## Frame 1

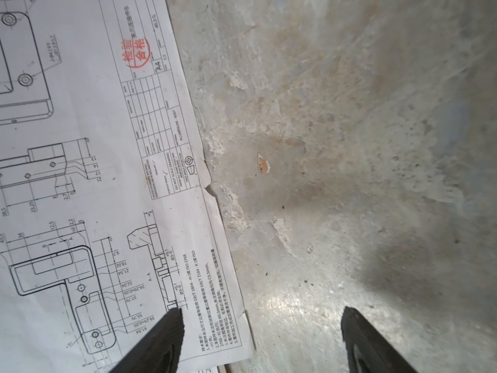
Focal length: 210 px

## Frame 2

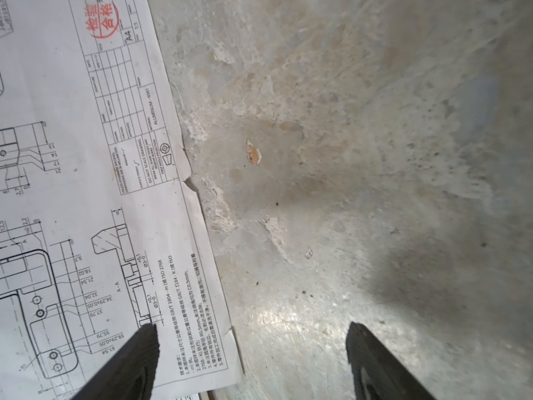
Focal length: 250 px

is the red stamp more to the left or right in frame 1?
left

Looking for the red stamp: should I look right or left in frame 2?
left

